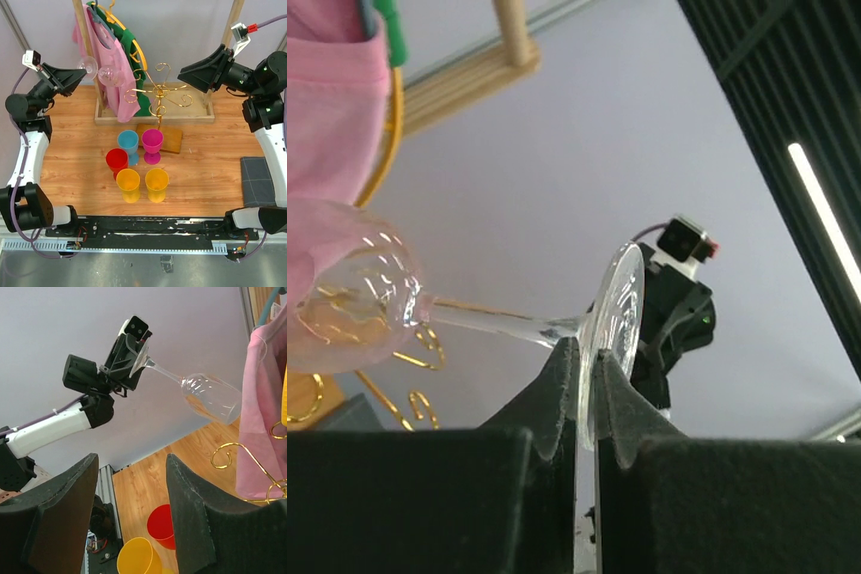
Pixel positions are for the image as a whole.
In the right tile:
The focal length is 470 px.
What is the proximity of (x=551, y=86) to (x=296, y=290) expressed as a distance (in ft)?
2.72

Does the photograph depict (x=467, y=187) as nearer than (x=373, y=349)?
No

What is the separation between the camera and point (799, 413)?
37.96 inches

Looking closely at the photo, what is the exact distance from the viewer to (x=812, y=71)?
217.4 cm

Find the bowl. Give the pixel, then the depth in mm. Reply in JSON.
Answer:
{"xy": [349, 299], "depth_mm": 161}

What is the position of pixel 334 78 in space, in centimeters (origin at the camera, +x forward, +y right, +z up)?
(20.0, -10.2, 8.9)

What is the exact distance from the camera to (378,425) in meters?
0.89

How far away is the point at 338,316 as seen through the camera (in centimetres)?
15.9

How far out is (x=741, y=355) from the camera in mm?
948

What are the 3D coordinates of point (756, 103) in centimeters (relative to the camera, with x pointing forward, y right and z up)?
(271.0, 107.5, 108.3)

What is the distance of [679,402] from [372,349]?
86.9cm

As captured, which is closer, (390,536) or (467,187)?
(390,536)

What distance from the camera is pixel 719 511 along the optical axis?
3.0cm

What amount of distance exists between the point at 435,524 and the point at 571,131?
0.92m

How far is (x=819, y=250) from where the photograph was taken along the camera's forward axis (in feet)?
9.36

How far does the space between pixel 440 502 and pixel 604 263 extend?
2.938ft

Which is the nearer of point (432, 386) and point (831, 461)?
point (831, 461)

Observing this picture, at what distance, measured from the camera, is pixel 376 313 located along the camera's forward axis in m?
0.16
